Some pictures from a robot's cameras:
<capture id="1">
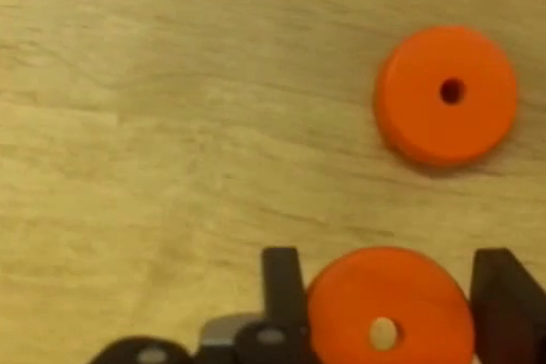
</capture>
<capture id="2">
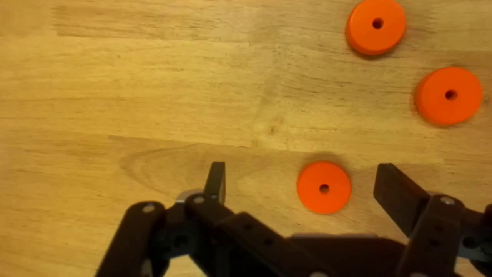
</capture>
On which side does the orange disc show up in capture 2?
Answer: Right
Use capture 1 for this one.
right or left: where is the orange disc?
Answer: Right
